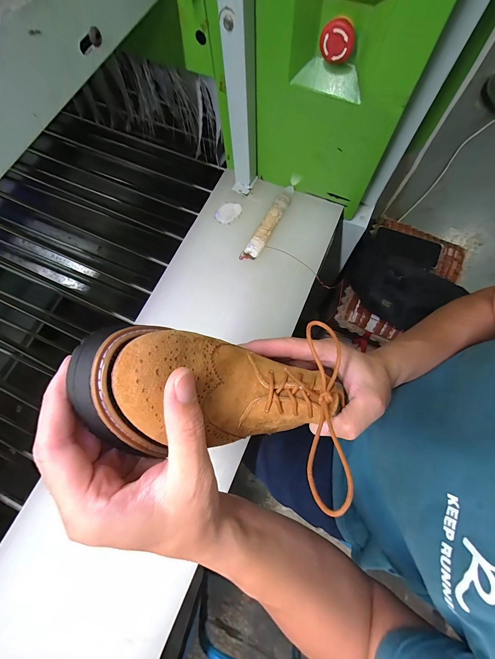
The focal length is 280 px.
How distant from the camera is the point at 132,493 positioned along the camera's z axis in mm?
169

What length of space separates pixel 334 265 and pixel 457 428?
609mm

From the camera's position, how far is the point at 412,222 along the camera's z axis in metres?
1.398

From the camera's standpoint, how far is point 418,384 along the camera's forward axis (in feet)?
1.081

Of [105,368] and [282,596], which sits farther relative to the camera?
[282,596]

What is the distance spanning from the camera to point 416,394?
12.53 inches

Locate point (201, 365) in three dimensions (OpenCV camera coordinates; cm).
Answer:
(-3.2, 2.5, 19.7)

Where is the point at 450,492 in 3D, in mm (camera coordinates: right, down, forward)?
(168, 134, 230)

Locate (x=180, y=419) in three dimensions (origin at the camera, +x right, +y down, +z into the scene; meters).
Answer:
(-0.038, 0.052, 0.164)

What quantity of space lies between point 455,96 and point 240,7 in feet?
1.042

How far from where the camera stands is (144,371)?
0.164m

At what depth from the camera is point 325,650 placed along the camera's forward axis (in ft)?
0.826

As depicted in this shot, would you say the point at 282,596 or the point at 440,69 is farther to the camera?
the point at 440,69

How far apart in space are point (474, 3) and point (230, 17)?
233mm

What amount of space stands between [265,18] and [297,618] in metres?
0.604

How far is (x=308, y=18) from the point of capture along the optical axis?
0.304 m

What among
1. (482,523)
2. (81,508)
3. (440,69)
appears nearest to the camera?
(81,508)

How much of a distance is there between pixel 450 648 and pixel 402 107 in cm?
52.3

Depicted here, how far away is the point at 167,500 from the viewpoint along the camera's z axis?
17.2cm

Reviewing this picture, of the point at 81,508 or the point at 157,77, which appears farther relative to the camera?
the point at 157,77

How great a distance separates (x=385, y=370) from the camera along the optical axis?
0.297 metres

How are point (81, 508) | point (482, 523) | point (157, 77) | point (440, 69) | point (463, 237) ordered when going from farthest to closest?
point (463, 237) → point (157, 77) → point (440, 69) → point (482, 523) → point (81, 508)

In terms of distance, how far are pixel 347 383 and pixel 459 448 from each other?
101mm
